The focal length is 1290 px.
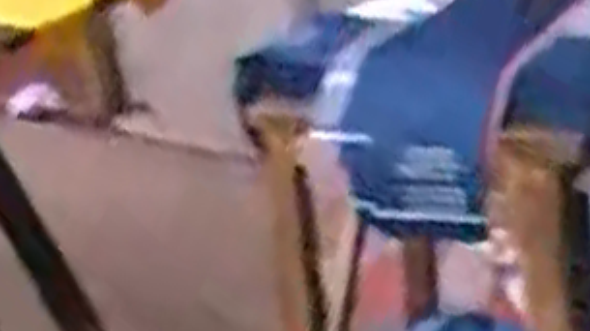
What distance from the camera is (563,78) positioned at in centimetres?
104.3

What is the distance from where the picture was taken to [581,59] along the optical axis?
3.303ft

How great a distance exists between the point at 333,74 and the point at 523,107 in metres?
0.185

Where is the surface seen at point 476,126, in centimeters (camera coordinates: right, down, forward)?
(16.2, -3.4, 114.2)

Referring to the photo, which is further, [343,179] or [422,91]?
[422,91]

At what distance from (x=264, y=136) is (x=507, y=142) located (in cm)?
22.6

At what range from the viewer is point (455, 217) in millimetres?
1013

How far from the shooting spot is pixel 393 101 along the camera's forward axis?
1.297 meters

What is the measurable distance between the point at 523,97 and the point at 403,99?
0.590 feet

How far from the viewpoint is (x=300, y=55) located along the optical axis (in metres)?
1.257

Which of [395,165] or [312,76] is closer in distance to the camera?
[395,165]

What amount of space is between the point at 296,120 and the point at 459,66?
0.188 m

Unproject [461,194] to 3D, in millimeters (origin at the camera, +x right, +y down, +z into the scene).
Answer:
(132, 23, 1015)

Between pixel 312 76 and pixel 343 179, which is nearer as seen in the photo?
pixel 343 179

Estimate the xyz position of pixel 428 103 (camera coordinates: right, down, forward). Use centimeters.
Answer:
(12.9, -6.0, 124.1)

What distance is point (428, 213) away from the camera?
1032 mm

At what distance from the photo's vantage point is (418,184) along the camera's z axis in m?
1.042

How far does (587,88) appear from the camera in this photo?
1.022 meters

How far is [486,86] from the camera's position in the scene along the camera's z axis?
1168mm

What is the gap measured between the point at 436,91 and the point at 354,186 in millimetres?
191

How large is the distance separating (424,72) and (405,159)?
180mm
